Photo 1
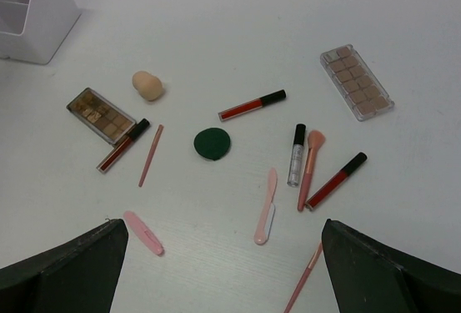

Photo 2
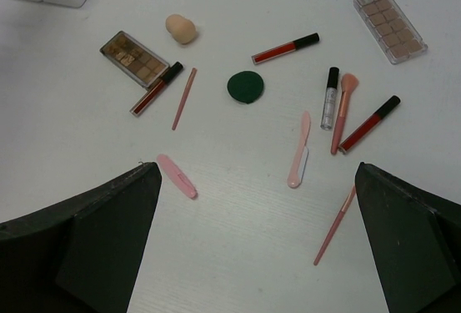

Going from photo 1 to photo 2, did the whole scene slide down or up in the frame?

up

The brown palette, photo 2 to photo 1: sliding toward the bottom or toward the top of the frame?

toward the bottom

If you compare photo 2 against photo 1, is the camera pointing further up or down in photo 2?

down

